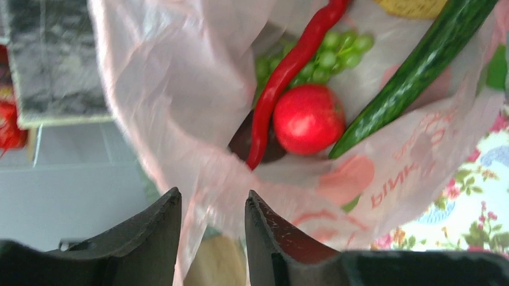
> Were the wrist camera rolled upside down about its lens axis, would the long green vegetable located at column 410, row 74 show up to the right or left of the dark plum located at column 243, row 143?
left
> From which side of the photo should a sideways-moving cover start so that the long green vegetable located at column 410, row 74 stays visible longer than the long red chili located at column 291, row 67, right or left?
left
